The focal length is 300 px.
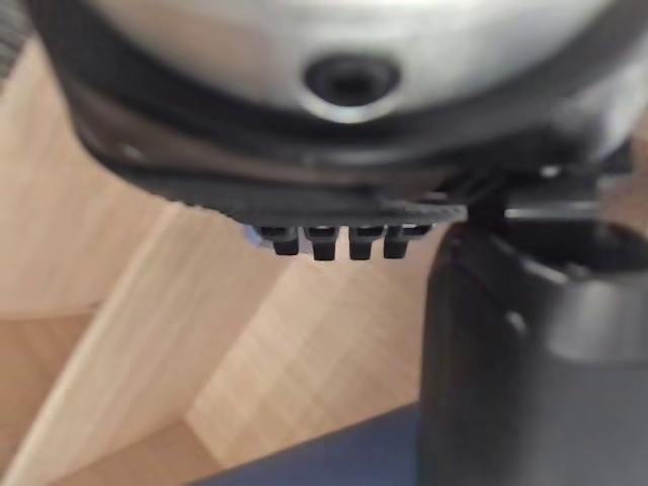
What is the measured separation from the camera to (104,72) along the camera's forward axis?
0.064m

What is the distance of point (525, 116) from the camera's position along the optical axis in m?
0.062

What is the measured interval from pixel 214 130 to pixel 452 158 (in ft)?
0.170

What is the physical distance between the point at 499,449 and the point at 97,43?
12.6cm

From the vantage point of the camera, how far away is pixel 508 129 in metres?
0.063

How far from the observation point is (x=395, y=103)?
0.198 ft

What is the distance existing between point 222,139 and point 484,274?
0.065 meters

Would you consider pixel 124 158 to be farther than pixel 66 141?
No

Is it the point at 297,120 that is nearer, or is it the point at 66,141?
the point at 297,120

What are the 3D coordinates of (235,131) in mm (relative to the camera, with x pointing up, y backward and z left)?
(29, -66, 22)

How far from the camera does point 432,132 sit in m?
0.062

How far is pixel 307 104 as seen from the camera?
0.062 metres

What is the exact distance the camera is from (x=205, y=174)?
74mm

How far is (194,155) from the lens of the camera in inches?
2.78

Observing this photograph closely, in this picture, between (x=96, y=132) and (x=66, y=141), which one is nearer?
(x=96, y=132)

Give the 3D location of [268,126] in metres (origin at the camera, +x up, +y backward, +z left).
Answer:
(0.029, -0.065, 0.015)

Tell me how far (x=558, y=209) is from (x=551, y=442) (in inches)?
2.04

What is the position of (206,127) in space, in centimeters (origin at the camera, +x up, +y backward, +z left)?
(3.0, -6.6, 2.9)

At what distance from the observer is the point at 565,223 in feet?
0.213

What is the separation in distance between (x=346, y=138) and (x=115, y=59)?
0.168 feet
